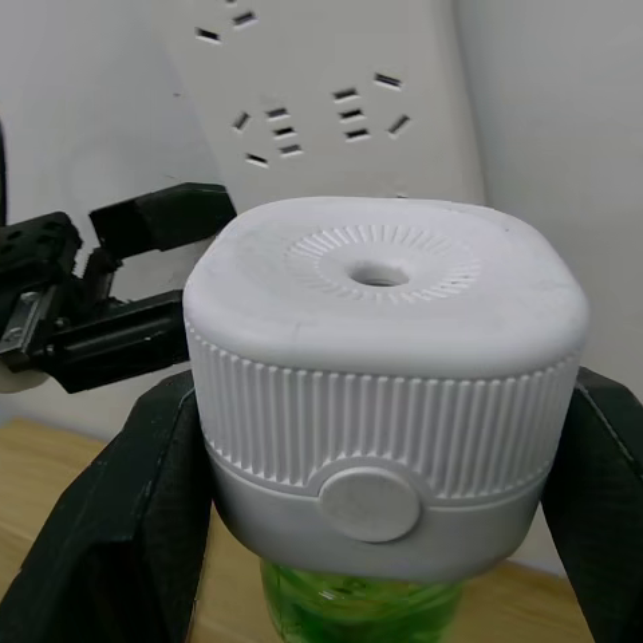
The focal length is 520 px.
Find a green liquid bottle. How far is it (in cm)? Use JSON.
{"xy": [355, 606], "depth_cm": 8.5}
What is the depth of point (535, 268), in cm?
7.6
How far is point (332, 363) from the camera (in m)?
0.06
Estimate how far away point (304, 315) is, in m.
0.06
